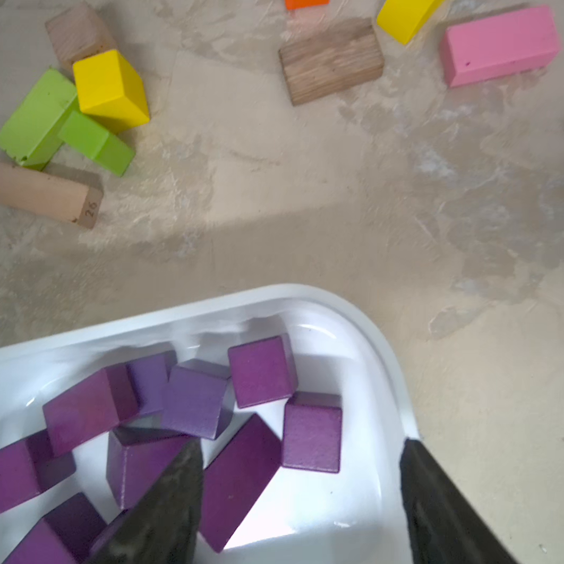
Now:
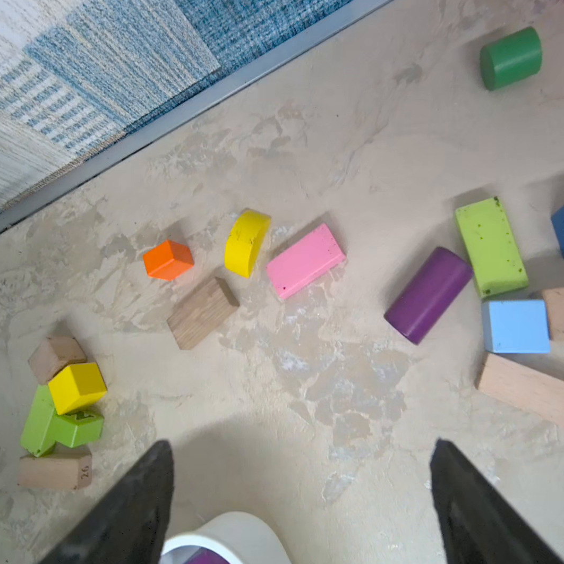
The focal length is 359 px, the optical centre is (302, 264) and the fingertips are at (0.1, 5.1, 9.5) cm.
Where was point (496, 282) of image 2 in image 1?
out of view
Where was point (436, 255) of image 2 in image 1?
out of view
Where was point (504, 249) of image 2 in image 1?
out of view
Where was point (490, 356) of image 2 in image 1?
out of view
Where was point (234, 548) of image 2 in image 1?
[358, 324]
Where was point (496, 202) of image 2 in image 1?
out of view
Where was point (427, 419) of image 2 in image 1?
out of view
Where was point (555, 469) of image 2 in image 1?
out of view
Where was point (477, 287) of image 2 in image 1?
out of view
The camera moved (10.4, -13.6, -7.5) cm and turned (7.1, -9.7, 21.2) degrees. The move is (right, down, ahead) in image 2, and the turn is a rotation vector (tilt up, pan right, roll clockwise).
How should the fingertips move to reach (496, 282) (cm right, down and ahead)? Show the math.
Same point in image 1: out of view, so can't triangulate
Depth by eye ~ 23.6 cm
Right of the camera = (x - centre x) * depth / focal length = (496 - 302) * 23.6 / 359 = 12.8 cm
Down from the camera = (y - centre y) * depth / focal length = (282 - 264) * 23.6 / 359 = 1.2 cm
Offset = (right, down, depth) - fingertips = (12.8, 1.2, 23.6) - (0.1, 5.1, 9.5) = (12.7, -3.9, 14.1) cm
Would the fingertips close on that exact spot? no
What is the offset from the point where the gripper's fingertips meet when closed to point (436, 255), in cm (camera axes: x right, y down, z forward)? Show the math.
Same point in image 1: out of view, so can't triangulate
Depth by eye ~ 24.0 cm
Right of the camera = (x - centre x) * depth / focal length = (436 - 302) * 24.0 / 359 = 9.0 cm
Down from the camera = (y - centre y) * depth / focal length = (255 - 264) * 24.0 / 359 = -0.6 cm
Offset = (right, down, depth) - fingertips = (9.0, -0.6, 24.0) - (0.1, 5.1, 9.5) = (8.9, -5.7, 14.5) cm
Would the fingertips close on that exact spot? no
